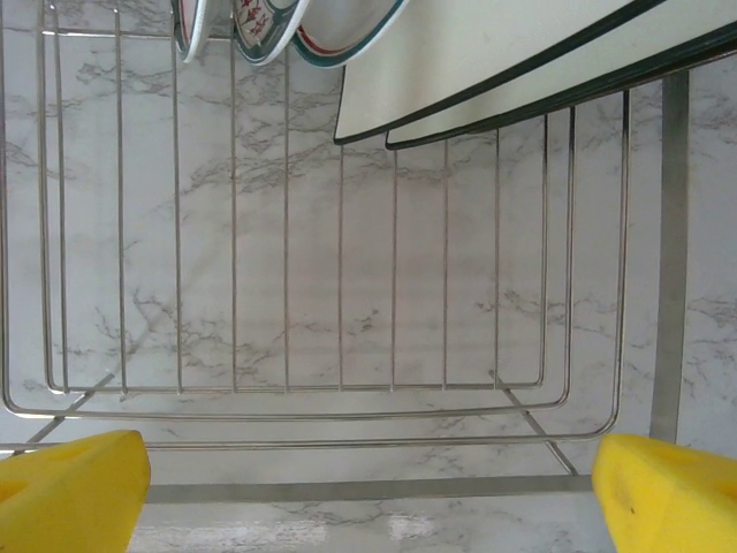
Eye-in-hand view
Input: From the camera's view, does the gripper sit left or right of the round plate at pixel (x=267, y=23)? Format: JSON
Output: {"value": "right"}
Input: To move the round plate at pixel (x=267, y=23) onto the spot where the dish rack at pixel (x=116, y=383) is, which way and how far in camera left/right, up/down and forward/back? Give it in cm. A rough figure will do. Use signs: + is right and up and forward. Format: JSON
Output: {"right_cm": -10, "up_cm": -19, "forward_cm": 5}
